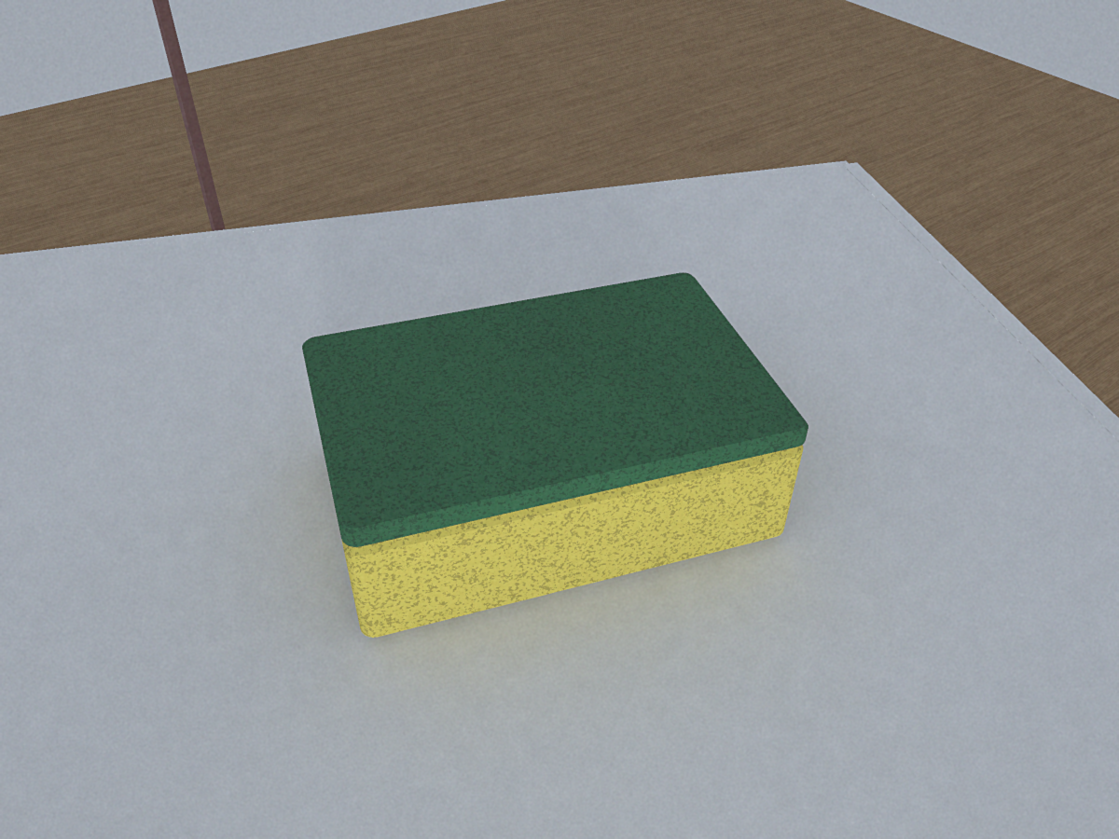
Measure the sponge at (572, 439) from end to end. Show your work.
Real span ≈ 11.3 cm
Edge pixels: (331, 489), (786, 396)
Apparent span = √((786 - 331)² + (489 - 396)²) = 464 px
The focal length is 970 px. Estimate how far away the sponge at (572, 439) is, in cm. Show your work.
Depth = focal length · real span / apparent span = 970 · 11.3 / 464 = 23.6 cm
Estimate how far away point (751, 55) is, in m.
4.70
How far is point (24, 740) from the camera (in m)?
0.21
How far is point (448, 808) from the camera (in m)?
0.20
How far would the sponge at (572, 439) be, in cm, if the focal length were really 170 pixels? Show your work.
Depth = focal length · real span / apparent span = 170 · 11.3 / 464 = 4.1 cm
